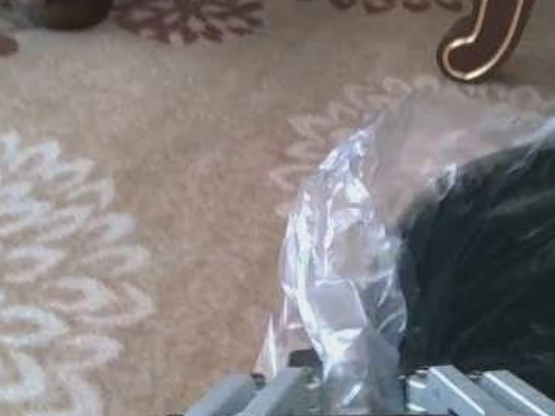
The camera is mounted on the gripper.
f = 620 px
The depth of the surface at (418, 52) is 83.5 centimeters.
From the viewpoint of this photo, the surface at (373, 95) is 75.3 centimeters away.
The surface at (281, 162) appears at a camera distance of 65.0 centimeters.
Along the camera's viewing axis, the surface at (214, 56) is 79.6 centimeters out.
